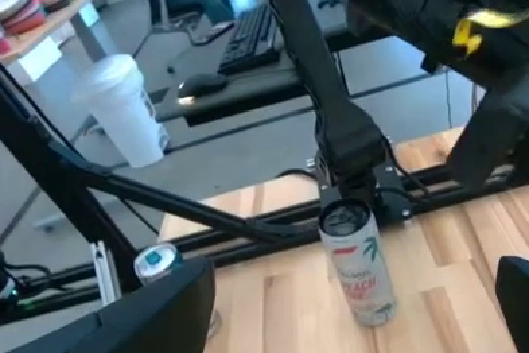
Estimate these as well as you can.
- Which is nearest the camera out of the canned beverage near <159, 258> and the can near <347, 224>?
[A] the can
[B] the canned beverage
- [A]
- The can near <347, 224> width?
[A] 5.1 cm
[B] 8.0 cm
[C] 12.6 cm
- [A]
